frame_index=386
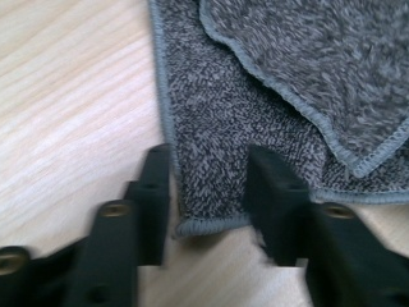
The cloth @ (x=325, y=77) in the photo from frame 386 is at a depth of 132 millimeters.
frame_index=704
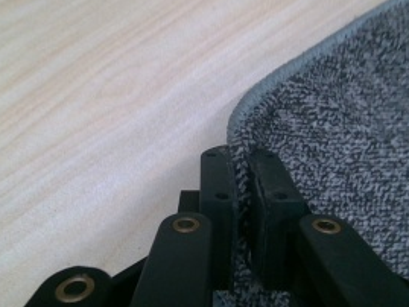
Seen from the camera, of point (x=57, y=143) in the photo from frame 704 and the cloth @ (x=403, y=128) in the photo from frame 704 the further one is point (x=57, y=143) in the photo from frame 704.
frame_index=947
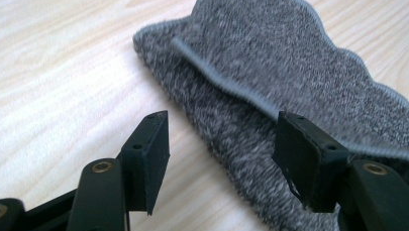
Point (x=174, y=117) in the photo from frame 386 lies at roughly 114 millimeters from the camera.
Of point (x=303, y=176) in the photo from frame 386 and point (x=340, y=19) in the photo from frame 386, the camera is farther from point (x=340, y=19) in the photo from frame 386.
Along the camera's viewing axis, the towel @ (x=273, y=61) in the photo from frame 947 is 137 millimeters out.
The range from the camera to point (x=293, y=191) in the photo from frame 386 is 74 millimeters.
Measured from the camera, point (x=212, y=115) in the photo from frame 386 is 117 millimeters away.
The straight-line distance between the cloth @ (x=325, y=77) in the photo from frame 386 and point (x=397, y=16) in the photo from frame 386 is 65 millimeters.
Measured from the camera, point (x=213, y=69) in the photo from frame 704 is 138 millimeters away.
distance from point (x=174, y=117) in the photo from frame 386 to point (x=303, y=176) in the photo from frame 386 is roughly 55 millimeters
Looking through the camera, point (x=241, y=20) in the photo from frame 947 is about 142 millimeters away.
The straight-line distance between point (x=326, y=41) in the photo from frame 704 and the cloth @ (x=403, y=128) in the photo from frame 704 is 43 millimeters.
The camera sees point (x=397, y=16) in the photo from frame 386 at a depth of 155 millimeters.
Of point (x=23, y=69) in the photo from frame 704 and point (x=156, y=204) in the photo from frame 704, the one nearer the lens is point (x=156, y=204) in the photo from frame 704.
